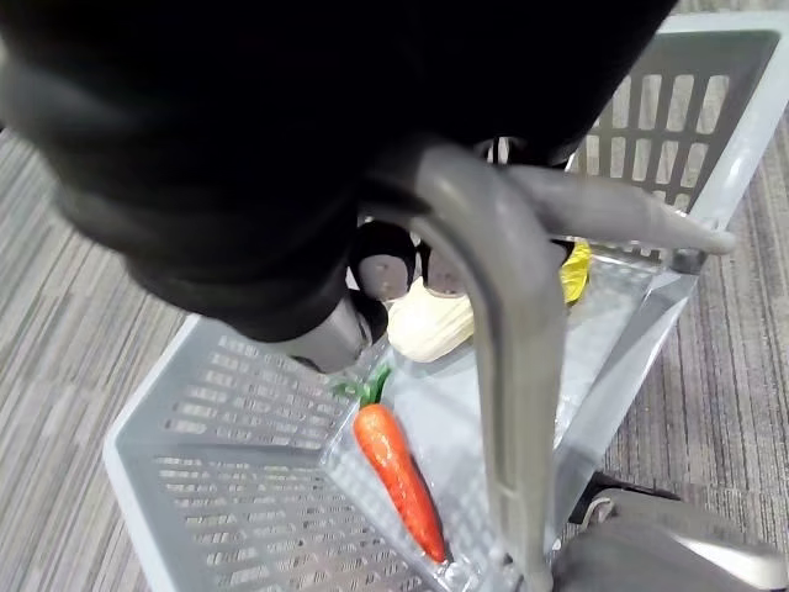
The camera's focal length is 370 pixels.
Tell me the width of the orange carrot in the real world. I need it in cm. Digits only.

3.5

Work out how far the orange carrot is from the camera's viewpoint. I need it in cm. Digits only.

35.2

